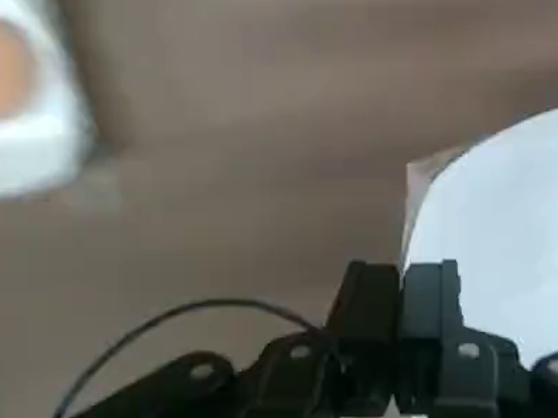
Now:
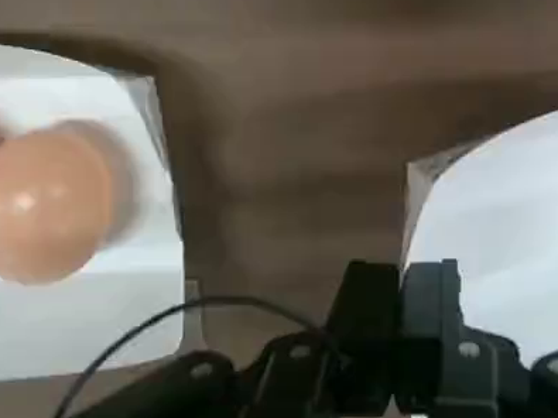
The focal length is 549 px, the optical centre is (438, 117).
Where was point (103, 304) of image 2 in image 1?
[18, 150]
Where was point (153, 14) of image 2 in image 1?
out of view
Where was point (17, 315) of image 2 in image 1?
out of view
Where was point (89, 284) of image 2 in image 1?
[6, 136]
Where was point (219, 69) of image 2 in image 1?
out of view
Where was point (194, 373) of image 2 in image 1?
on the gripper
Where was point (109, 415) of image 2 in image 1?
on the gripper
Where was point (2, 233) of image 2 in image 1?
out of view
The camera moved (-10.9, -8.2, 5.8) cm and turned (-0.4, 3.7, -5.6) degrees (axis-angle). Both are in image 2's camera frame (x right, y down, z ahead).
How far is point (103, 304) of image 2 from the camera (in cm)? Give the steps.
Match in image 1: (18, 150)
Lens distortion: small
Without the rotation = (18, 150) rotated by (0.4, -3.7, 5.6) degrees = (-42, 103)
Disparity in y = 103 - 304 = -201 px
Pixels from centre = 103 - 117 = -14 px
Depth = (focal length * move down - pixels from centre * move ahead) / disparity = (549 * (-8.2) - (-14) * 5.8) / (-201) = (-4501.8 - (-81.2)) / (-201) = -4420.6 / (-201) = 22.0 cm
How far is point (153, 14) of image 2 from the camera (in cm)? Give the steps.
Match in image 1: out of view, so can't triangulate
Depth ~ 19.8 cm
